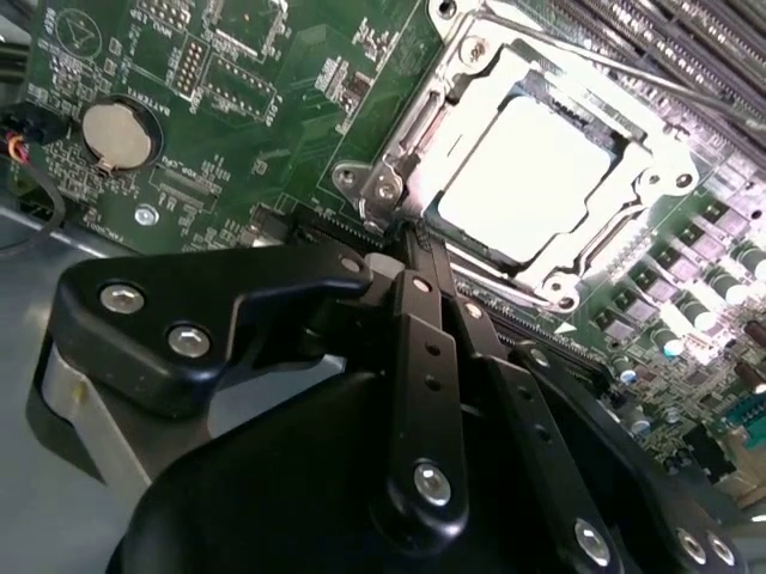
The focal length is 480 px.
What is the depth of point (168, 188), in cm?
15.7
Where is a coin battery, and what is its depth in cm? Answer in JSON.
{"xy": [117, 132], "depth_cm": 14.1}
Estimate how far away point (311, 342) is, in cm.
11.0
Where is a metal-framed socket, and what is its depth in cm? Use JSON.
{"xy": [380, 182], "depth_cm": 14.9}
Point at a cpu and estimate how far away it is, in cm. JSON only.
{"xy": [527, 179], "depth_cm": 14.7}
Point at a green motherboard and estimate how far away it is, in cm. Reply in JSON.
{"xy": [238, 73], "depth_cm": 13.8}
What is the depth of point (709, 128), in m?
0.145
